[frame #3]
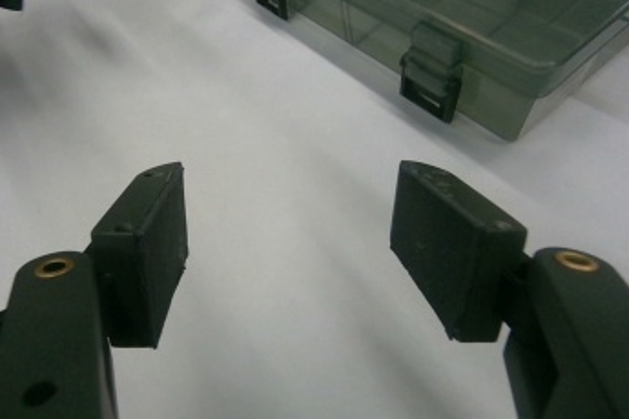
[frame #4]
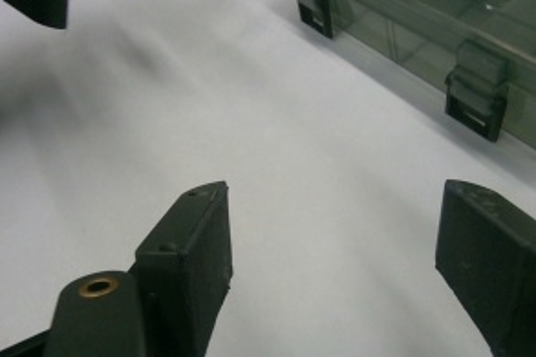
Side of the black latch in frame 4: right.
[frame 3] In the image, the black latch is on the right.
